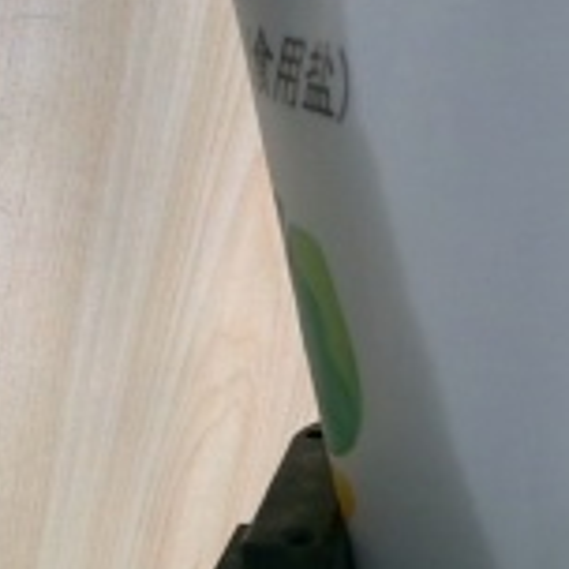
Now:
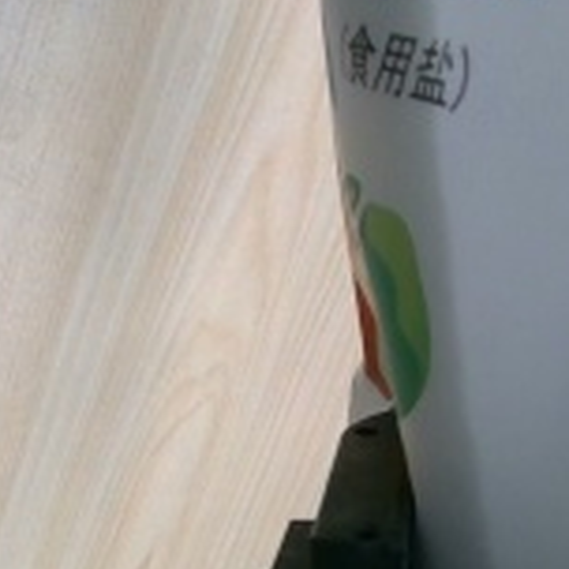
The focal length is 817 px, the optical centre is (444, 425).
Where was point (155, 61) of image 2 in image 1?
[130, 67]
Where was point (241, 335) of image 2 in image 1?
[260, 337]
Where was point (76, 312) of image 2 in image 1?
[85, 334]
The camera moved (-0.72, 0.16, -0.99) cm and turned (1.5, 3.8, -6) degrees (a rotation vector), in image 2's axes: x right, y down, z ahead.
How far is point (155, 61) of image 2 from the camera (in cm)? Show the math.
In image 1: (130, 67)
Lens distortion: small
Without the rotation = (130, 67) rotated by (-1.5, -3.8, 6) degrees = (109, 49)
Disparity in x = 109 - 155 = -46 px
Pixels from centre = 109 - 444 = -335 px
Depth = (focal length * move right - pixels from centre * move ahead) / disparity = (817 * (-0.72) - (-335) * (-0.99)) / (-46) = (-588.24 - 331.65) / (-46) = -919.89 / (-46) = 20.0 cm
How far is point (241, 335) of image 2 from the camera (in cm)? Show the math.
In image 1: (260, 337)
Lens distortion: small
Without the rotation = (260, 337) rotated by (-1.5, -3.8, 6) degrees = (212, 335)
Disparity in x = 212 - 241 = -29 px
Pixels from centre = 212 - 444 = -232 px
Depth = (focal length * move right - pixels from centre * move ahead) / disparity = (817 * (-0.72) - (-232) * (-0.99)) / (-29) = (-588.24 - 229.68) / (-29) = -817.92 / (-29) = 28.2 cm
